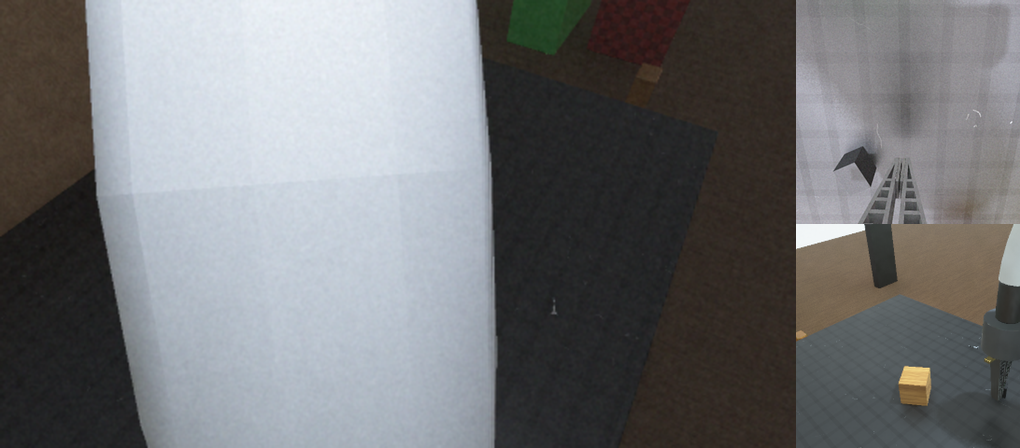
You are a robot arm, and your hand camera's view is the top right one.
Depth reading at pixel (1010, 128)? Answer: Measured from the camera, pixel (1010, 128) is 17.2 cm away.
So how far away from us is pixel (909, 123) in this picture? Answer: The distance from the camera to pixel (909, 123) is 17.2 cm.
Is pixel (881, 109) farther from the camera than pixel (858, 217), or is it the other way around? Answer: Of pixel (881, 109) and pixel (858, 217), the camera is farther from pixel (858, 217).
depth from camera for the block at (855, 171) Answer: The camera is separated from the block at (855, 171) by 15.7 cm.
distance pixel (1010, 128) and the block at (855, 171) Answer: The segment joining pixel (1010, 128) and the block at (855, 171) has a length of 14.8 cm.
Give me the range from the camera to pixel (838, 118). Answer: The z-distance from the camera to pixel (838, 118) is 17.2 cm.
